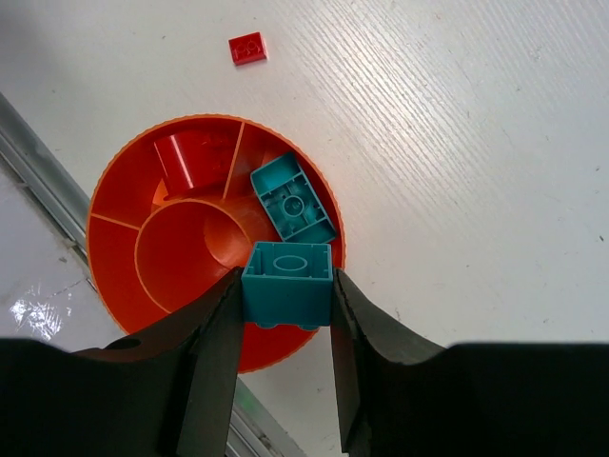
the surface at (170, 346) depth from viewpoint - 71 millimetres
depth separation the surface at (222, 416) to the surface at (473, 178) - 177 millimetres
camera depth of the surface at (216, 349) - 92 millimetres
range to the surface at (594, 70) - 258 millimetres
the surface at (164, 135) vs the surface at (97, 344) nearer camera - the surface at (164, 135)
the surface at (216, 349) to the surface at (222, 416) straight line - 22 millimetres
